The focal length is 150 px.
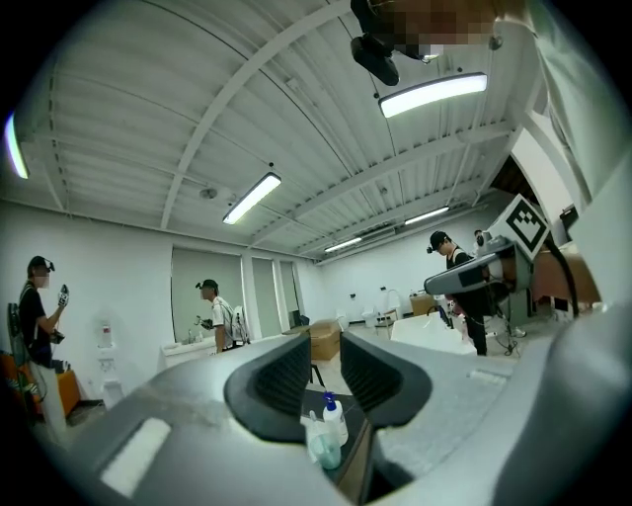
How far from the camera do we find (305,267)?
4.857m

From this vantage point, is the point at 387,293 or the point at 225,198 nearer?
the point at 225,198

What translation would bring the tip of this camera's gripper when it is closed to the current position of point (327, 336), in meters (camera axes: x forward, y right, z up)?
(2.504, 0.158, -1.503)

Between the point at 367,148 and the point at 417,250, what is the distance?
135.96 inches

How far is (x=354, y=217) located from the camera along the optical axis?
3.378 meters

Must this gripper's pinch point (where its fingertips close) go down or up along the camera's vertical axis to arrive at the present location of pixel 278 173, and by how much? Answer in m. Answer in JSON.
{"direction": "up", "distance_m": 1.114}

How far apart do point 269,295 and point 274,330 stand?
34.90 inches

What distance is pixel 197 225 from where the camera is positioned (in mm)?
2340

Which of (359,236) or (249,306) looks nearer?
(249,306)

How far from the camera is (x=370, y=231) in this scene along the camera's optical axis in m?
4.083

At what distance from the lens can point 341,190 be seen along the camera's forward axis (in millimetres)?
2148

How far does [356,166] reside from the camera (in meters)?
1.889

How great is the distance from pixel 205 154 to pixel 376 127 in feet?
6.224

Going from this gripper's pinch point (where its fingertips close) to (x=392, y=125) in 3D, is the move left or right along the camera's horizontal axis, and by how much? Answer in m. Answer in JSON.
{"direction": "right", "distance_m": 0.831}

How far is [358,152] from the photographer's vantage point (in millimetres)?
1650

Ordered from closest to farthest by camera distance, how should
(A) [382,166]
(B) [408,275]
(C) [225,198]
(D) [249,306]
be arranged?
(C) [225,198]
(A) [382,166]
(D) [249,306]
(B) [408,275]

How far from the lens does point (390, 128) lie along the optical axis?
1.320 meters

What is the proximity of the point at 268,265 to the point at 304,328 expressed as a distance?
190.9 centimetres

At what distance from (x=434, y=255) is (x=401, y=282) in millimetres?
1229

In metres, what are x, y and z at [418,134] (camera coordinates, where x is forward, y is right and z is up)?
(1.377, 1.267, 1.526)

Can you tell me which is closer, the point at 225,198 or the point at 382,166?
the point at 225,198

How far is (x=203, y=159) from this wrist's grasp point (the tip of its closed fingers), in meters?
2.033

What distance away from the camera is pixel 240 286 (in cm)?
310.6

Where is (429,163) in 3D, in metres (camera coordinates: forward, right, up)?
(1.871, 1.797, 1.484)

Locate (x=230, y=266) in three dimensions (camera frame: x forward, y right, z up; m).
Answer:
(3.048, -1.969, -0.264)

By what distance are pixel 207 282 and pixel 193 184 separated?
4.197ft

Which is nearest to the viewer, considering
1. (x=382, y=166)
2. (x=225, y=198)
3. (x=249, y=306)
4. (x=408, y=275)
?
(x=225, y=198)
